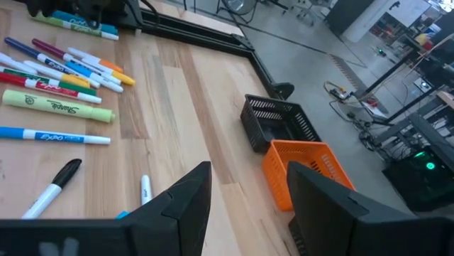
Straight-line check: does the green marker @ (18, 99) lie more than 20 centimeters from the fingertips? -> yes
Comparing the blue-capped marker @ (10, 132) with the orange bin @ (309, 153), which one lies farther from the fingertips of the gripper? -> the orange bin
